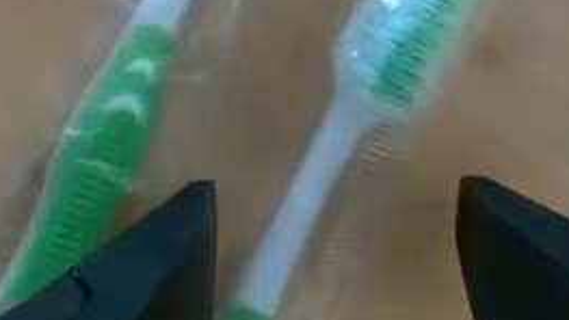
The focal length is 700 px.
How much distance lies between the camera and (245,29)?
10.6 cm

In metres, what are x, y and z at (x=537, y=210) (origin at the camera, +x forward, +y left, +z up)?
(0.093, -0.033, -0.007)

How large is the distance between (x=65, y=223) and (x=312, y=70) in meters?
0.044

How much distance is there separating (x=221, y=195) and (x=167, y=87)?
1.9 cm

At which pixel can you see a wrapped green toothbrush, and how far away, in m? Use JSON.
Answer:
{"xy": [407, 37], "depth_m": 0.105}

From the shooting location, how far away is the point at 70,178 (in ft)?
0.350

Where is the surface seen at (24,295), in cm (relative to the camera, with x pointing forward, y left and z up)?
(10.9, 3.9, -2.0)

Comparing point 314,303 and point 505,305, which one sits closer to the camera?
point 505,305

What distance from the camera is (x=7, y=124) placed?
10.7cm

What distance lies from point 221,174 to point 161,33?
23 mm

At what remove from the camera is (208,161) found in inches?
4.28

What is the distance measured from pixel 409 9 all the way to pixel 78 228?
0.197ft

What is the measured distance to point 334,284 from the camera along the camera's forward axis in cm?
11.2

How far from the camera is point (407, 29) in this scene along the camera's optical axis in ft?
0.345

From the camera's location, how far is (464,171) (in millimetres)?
111

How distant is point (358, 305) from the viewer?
11.3 centimetres
